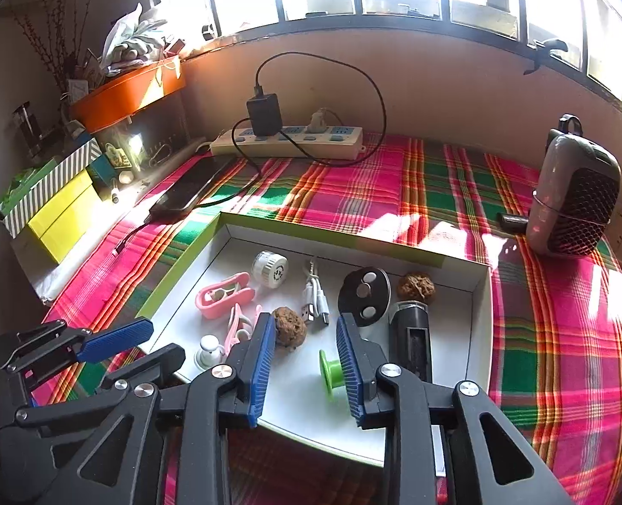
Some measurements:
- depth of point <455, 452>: 5.0 centimeters
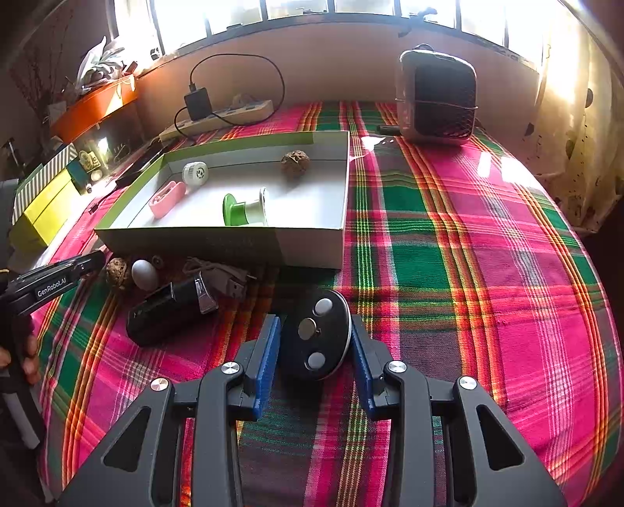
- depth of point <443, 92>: 20.2 centimeters
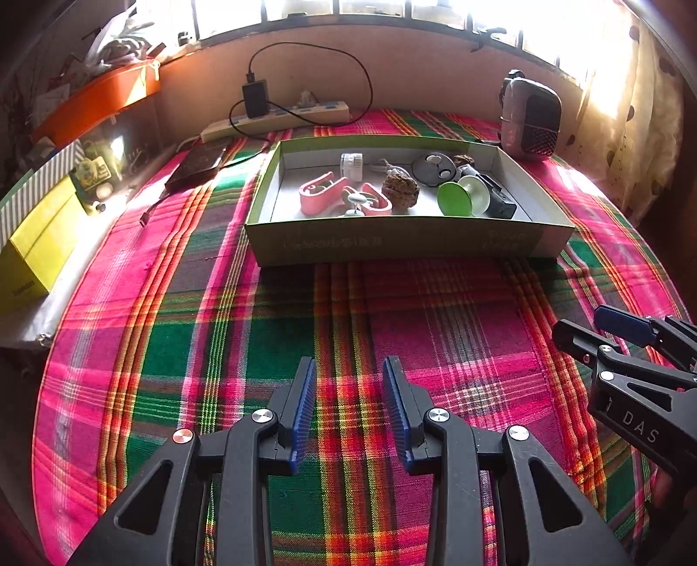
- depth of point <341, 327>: 14.4 centimeters
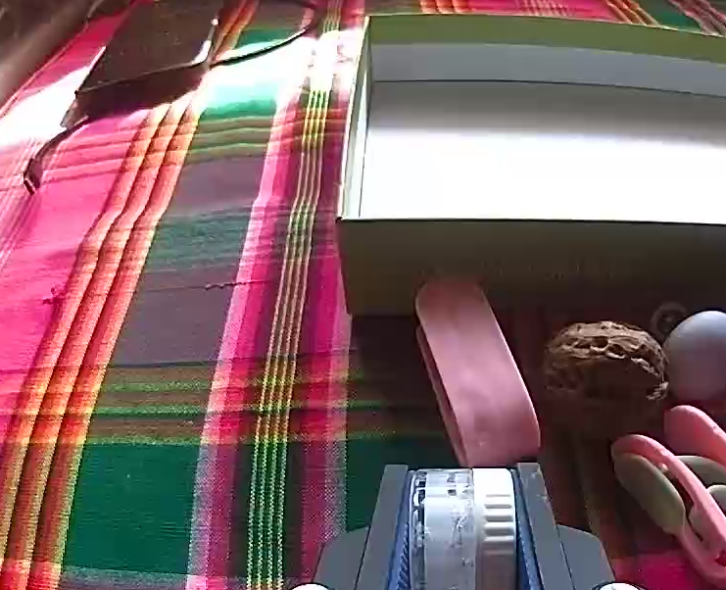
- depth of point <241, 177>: 23.1 centimeters
